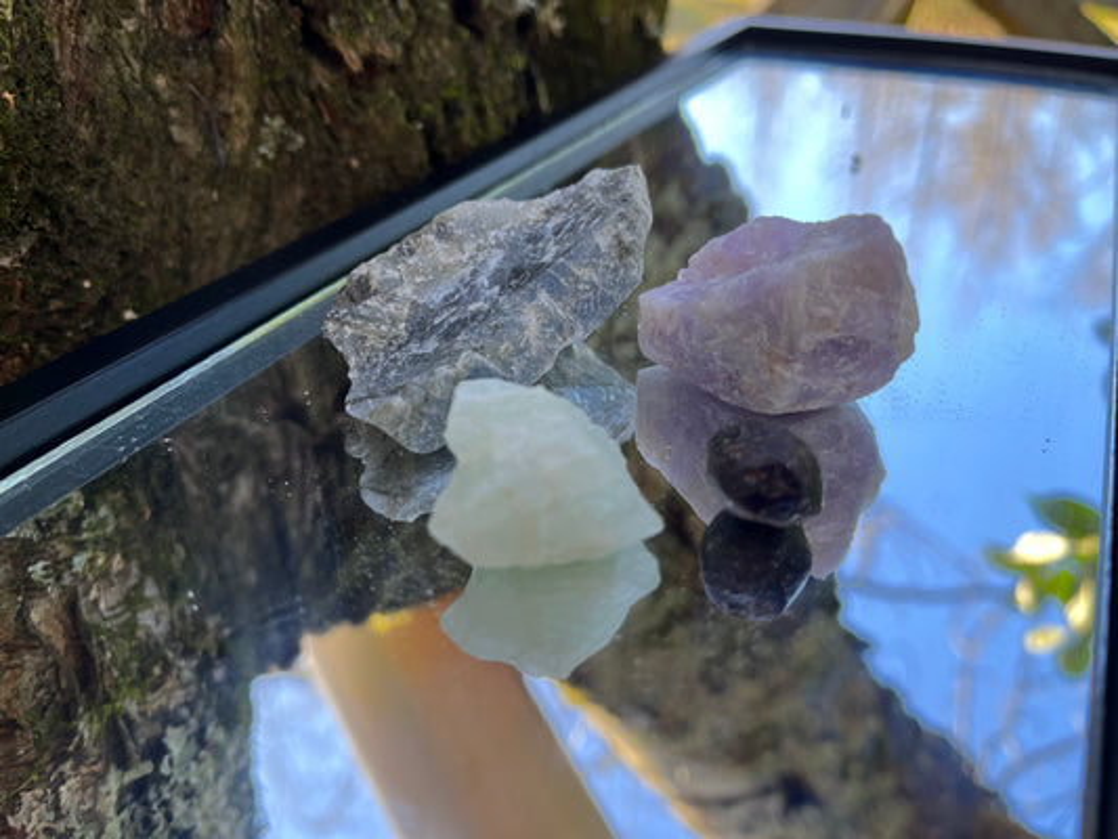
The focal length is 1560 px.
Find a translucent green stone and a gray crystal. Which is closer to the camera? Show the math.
Translucent green stone: at (533, 481), depth ≈ 19.4 cm
Gray crystal: at (487, 296), depth ≈ 23.5 cm
Depths: 19.4 < 23.5
Closer to the camera: translucent green stone
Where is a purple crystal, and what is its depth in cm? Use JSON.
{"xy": [787, 313], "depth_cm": 21.3}
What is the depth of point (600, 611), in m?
0.196
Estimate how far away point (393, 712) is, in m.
0.185
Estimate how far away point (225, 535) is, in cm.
21.1
